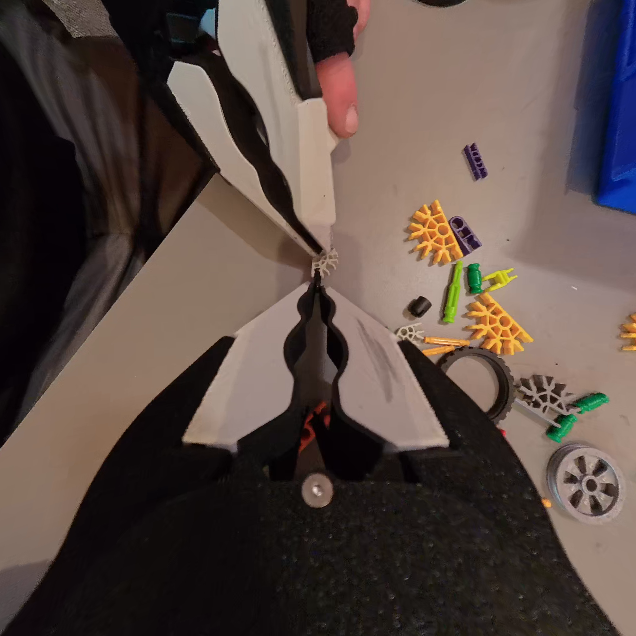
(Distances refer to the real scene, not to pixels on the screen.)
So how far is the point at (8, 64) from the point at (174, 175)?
I get 139 mm.
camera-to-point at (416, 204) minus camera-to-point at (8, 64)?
Just about -65 mm.
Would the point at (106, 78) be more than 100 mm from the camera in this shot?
yes
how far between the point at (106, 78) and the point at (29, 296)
I'd say 221 mm.
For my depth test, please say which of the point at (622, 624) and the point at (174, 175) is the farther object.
Farther: the point at (174, 175)
